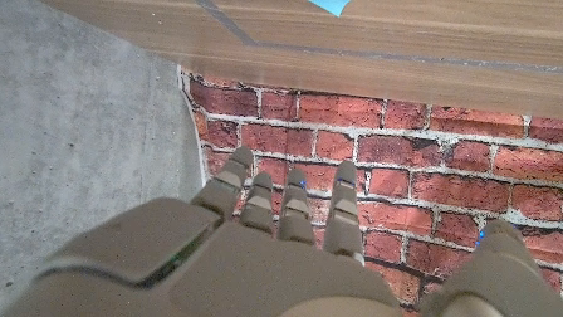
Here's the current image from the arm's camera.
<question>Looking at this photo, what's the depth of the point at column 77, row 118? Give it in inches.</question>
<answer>16.6</answer>
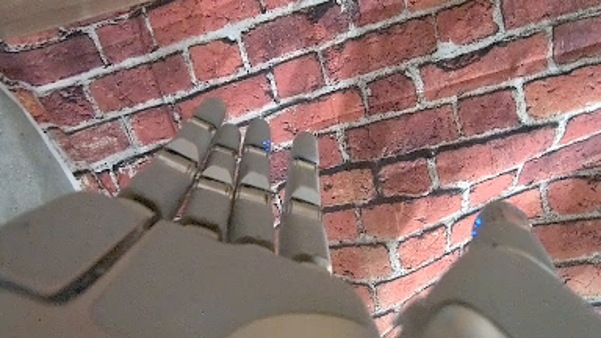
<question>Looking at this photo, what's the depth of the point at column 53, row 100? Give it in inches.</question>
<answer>22.5</answer>
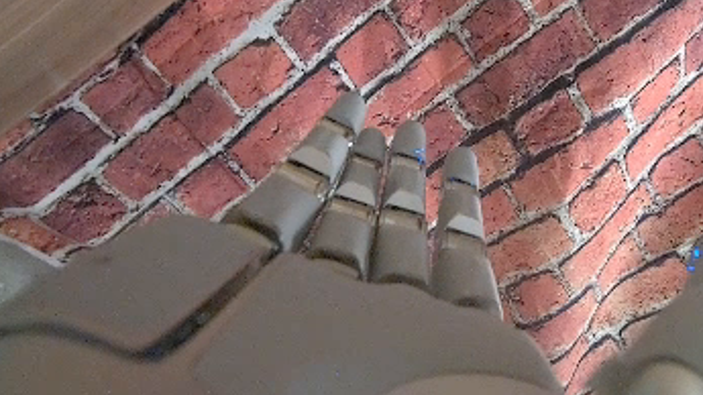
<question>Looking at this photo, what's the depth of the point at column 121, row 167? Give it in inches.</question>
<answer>25.2</answer>
